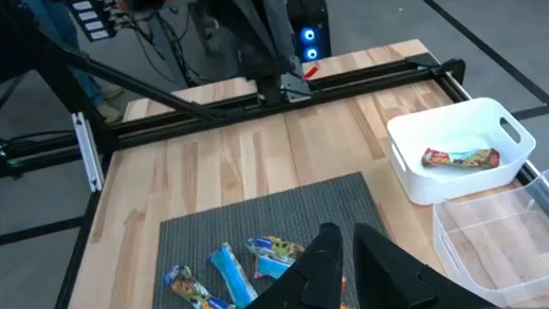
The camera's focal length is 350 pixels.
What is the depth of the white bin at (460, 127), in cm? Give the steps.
Actual span ≈ 15.4 cm
Opposite edges: (452, 105), (472, 193)
Span in pixels = sqrt((472 - 452)^2 + (193 - 105)^2) = 90 px
Depth = focal length * actual span / span in pixels = 350 * 15.4 / 90 = 59.9 cm
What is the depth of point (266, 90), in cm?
71.8
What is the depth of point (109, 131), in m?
0.707
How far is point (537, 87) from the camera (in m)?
2.072
